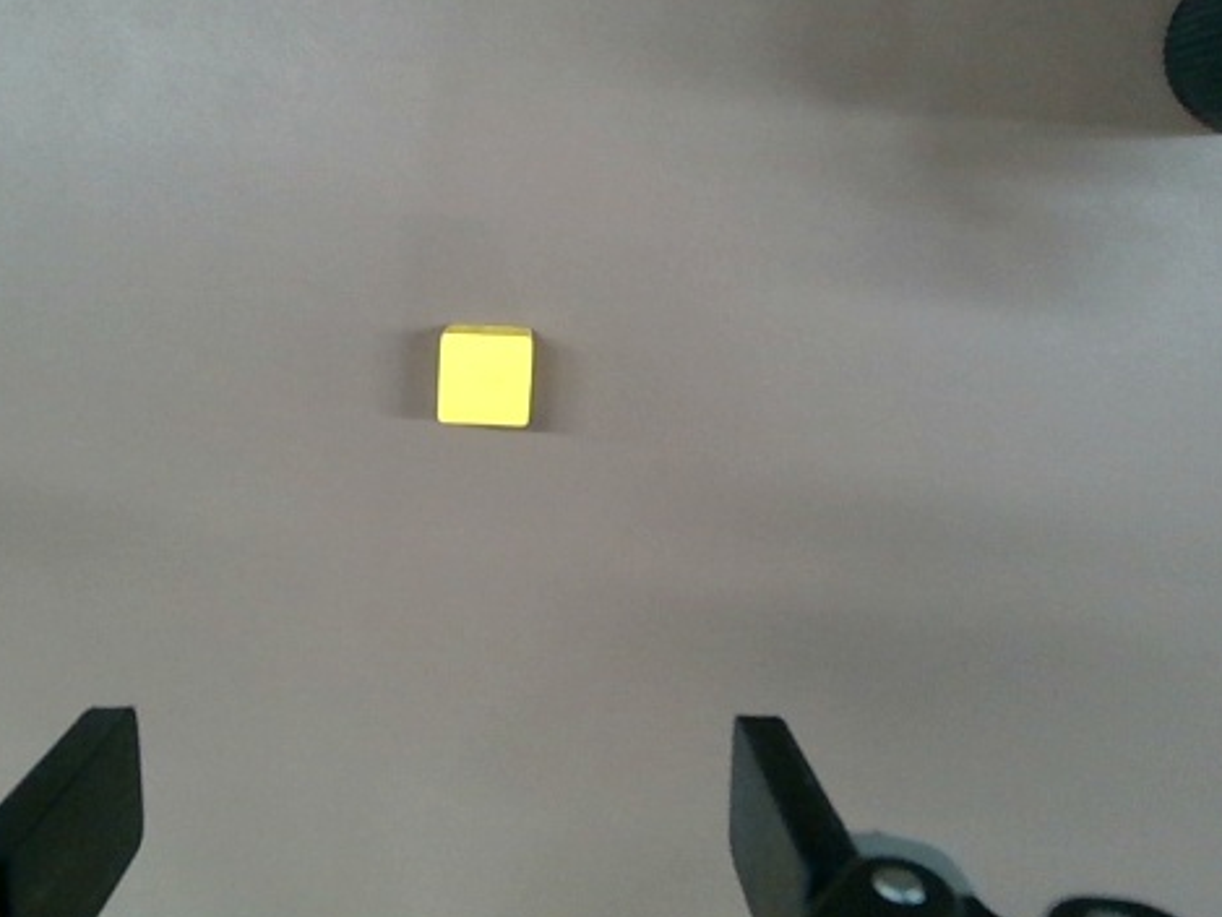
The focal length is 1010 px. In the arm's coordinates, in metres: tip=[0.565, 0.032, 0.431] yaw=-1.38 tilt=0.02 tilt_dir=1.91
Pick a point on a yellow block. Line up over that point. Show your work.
Yellow block: at (485, 376)
Going straight down, the gripper lands at: (501, 399)
Error right in the picture ≈ -0.008 m
Error up in the picture ≈ 0.013 m
Picture right, in the arm's axes = (cos(yaw), sin(yaw)) = (cos(-1.38), sin(-1.38)) = (0.190, -0.982)
Picture up, in the arm's axes = (-sin(yaw), cos(yaw)) = (0.982, 0.190)
Move = error right · picture right + error up · picture up = -0.008 · (0.190, -0.982) + 0.013 · (0.982, 0.190) = (0.011, 0.010) m
Goal = tip + move = (0.565, 0.032) + (0.011, 0.010) = (0.576, 0.042) m
Distance to move = √(0.011² + 0.010²) = 0.015 m
Lined up to begin with (within 0.02 m)? 0.015 < 0.02, so yes
